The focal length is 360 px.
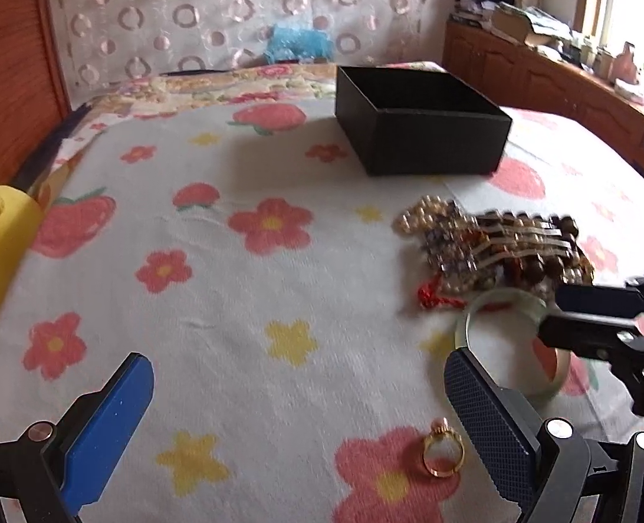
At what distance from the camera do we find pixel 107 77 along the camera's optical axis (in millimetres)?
1668

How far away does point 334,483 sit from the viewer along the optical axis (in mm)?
125

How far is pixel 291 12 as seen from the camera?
172.7cm

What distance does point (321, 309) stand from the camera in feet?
0.615

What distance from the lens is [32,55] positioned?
70.5 cm

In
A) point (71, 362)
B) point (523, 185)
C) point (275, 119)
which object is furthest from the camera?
point (275, 119)

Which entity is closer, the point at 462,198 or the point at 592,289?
the point at 592,289

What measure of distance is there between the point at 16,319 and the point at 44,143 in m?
0.967

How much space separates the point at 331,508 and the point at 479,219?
189 mm

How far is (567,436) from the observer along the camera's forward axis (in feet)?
0.198

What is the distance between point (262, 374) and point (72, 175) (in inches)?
10.63

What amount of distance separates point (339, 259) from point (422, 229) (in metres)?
0.064

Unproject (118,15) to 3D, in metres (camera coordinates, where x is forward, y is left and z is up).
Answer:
(1.440, 1.117, 1.375)

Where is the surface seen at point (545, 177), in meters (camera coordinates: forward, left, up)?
(0.305, -0.224, 0.081)

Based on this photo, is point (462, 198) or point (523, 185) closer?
point (462, 198)

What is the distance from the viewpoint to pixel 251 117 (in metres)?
0.354

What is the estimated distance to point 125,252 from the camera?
0.209m

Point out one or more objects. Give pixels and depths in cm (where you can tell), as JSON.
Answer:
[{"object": "gold ring", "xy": [443, 453]}, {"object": "flowered bedspread", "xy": [206, 322], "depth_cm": 17.7}, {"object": "cluttered wooden cabinet", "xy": [595, 99]}, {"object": "black box", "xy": [421, 122], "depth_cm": 24.7}]
